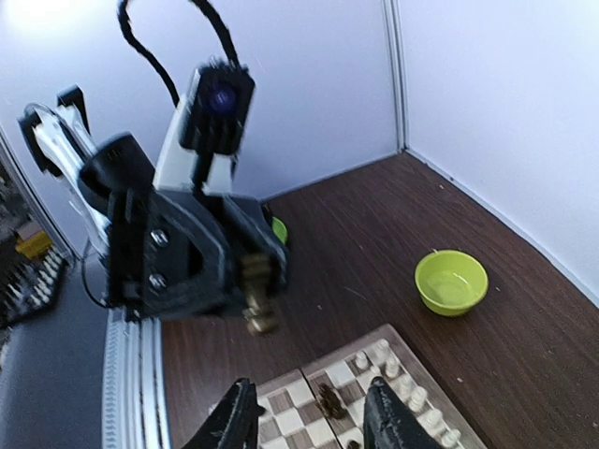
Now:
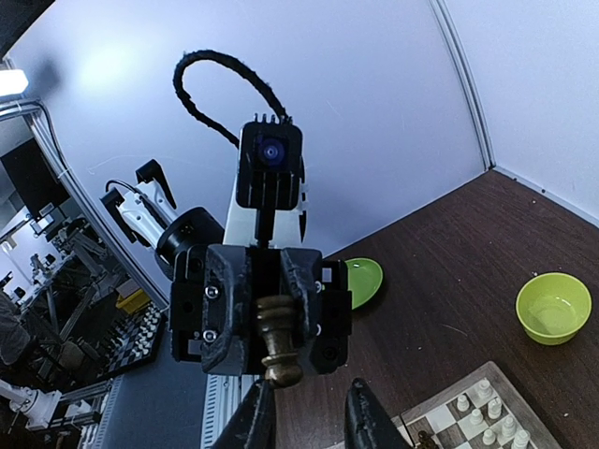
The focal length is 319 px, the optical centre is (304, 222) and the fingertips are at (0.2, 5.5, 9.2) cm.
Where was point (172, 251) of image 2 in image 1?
[97, 178]
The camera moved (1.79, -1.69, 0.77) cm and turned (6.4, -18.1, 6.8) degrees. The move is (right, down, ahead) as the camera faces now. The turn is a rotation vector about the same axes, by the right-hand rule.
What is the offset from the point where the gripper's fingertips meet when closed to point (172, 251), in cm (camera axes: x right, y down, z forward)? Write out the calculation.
Same point in image 1: (97, 178)
Lens distortion: too large to triangulate
Depth ≈ 23.8 cm
Right of the camera ≈ -10.5 cm
Down from the camera ≈ 2.3 cm
From the fingertips = (right, down, depth) − fingertips = (-10.5, 2.3, 23.8) − (0.2, 5.5, 9.2) = (-10.7, -3.2, 14.6) cm
Would closing now pinch that exact spot? no
